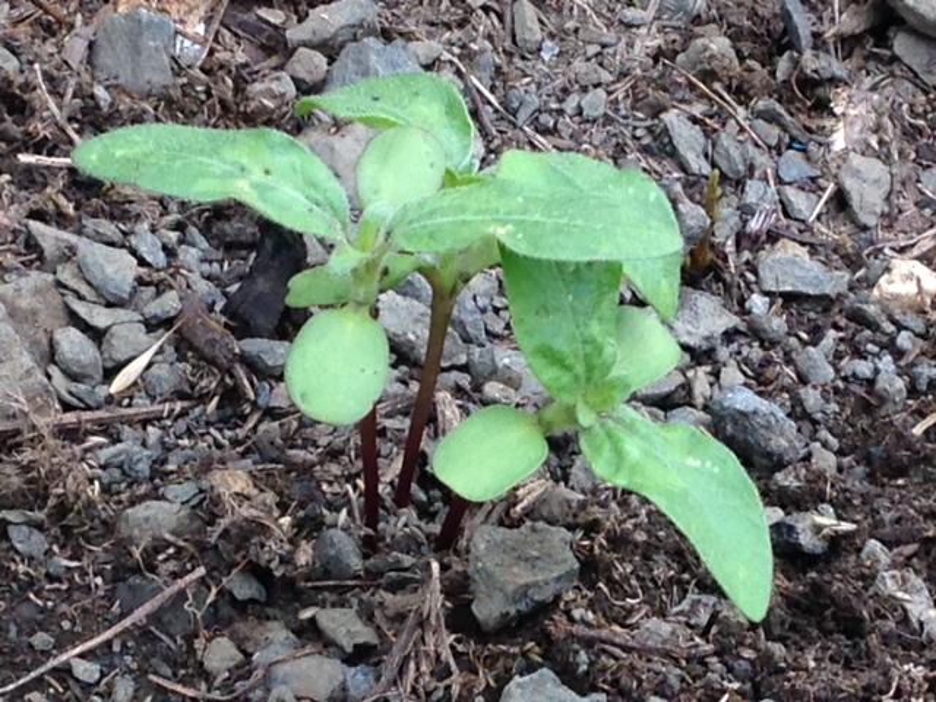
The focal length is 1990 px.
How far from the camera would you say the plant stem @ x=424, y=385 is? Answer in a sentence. Along the camera's viewing axis, the plant stem @ x=424, y=385 is 406 mm out.
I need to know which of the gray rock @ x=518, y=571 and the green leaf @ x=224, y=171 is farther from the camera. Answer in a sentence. Seen from the camera, of the gray rock @ x=518, y=571 and the green leaf @ x=224, y=171 the further one is the gray rock.
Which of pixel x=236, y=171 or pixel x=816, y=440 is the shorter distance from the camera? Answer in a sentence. The nearer to the camera, of pixel x=236, y=171 and pixel x=816, y=440, is pixel x=236, y=171.
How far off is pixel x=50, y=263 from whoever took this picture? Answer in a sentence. The camera sees pixel x=50, y=263 at a depth of 482 mm.
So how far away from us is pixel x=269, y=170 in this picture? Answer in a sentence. From the lens, pixel x=269, y=170 is about 374 mm away.
